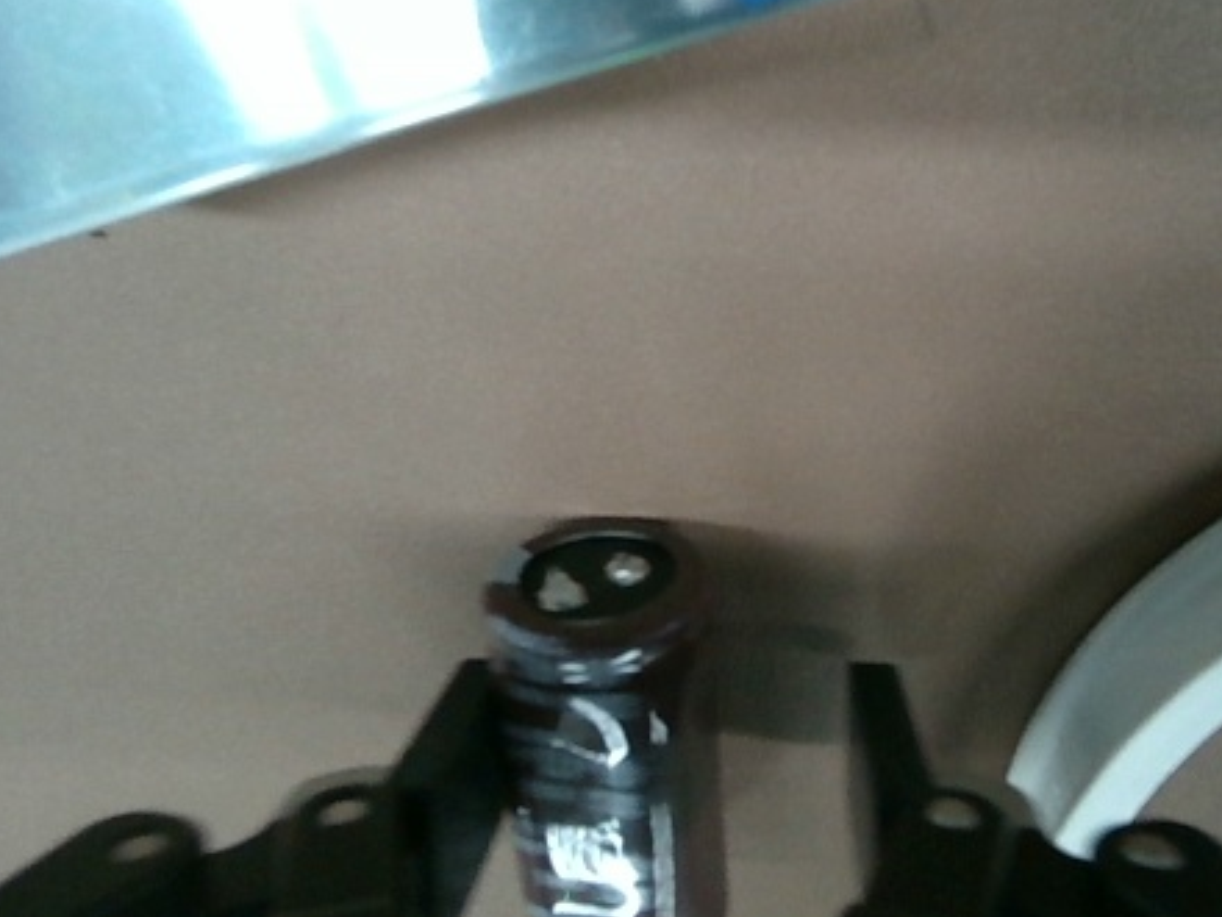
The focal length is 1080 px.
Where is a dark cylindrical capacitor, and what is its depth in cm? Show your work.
Position in the image: (604, 782)
Endpoints: (509, 767), (719, 743)
Size in the image = √((719 − 509)² + (767 − 743)²) = 211 px
Physical size ≈ 2.8 cm
Distance = focal length × physical size ÷ size in the image = 1080 × 2.8 ÷ 211 = 14.3 cm
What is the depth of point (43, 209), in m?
0.105
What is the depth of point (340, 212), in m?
0.142
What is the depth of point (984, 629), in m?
0.157
